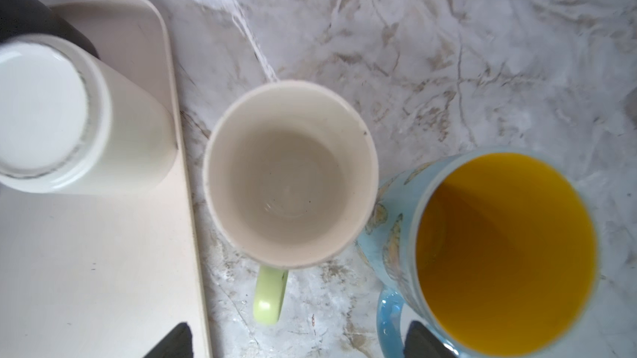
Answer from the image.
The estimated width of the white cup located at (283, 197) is 8.0 centimetres.
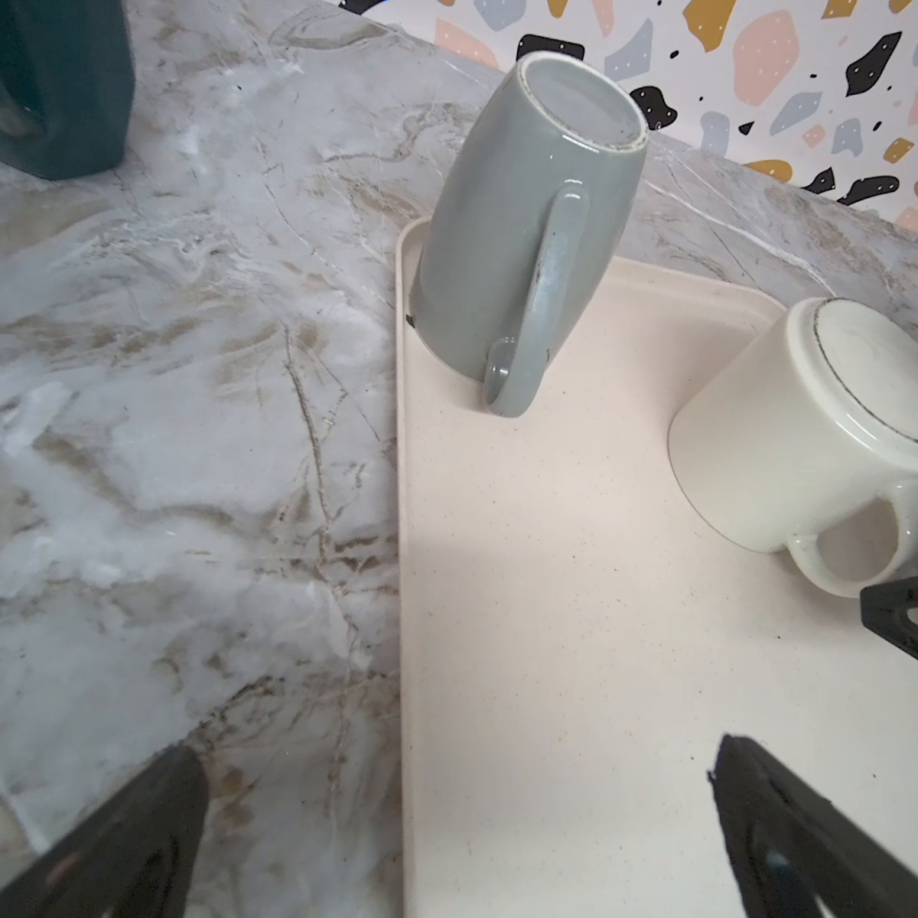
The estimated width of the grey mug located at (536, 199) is 7.0 centimetres.
